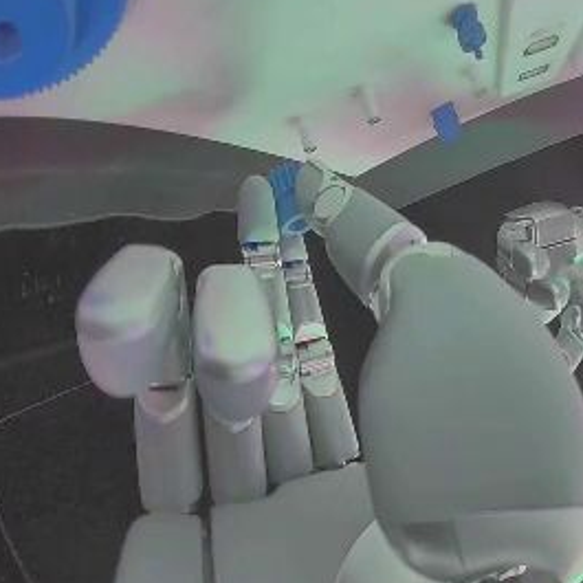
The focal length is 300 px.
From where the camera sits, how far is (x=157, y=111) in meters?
0.127

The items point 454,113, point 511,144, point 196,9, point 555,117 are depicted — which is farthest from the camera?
point 511,144

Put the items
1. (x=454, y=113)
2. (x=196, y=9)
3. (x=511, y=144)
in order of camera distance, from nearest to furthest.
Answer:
(x=196, y=9), (x=454, y=113), (x=511, y=144)

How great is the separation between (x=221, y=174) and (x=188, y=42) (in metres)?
0.137

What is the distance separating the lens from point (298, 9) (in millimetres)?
95

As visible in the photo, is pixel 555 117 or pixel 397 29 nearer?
pixel 397 29

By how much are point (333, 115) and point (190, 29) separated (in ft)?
0.387

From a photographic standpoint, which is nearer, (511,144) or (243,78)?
(243,78)

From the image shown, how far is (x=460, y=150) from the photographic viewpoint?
1.143ft

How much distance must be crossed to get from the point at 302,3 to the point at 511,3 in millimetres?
97

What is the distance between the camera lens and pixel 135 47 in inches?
3.46

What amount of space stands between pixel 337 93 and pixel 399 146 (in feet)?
0.473

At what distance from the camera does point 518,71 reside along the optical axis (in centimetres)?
14.3

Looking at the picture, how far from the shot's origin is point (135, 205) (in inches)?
8.56

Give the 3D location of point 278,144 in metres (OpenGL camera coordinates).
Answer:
(-0.012, 0.084, -0.204)

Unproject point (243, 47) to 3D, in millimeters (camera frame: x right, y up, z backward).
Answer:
(-24, 79, -108)

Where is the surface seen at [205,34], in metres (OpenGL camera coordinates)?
(-0.036, 0.075, -0.095)

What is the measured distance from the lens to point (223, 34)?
9.7 centimetres

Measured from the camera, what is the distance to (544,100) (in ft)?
0.690

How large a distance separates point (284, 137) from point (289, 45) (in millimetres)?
86

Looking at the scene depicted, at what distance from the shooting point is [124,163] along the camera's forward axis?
16.4cm

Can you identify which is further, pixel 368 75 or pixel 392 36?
pixel 368 75

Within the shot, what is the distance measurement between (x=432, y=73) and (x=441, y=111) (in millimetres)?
54
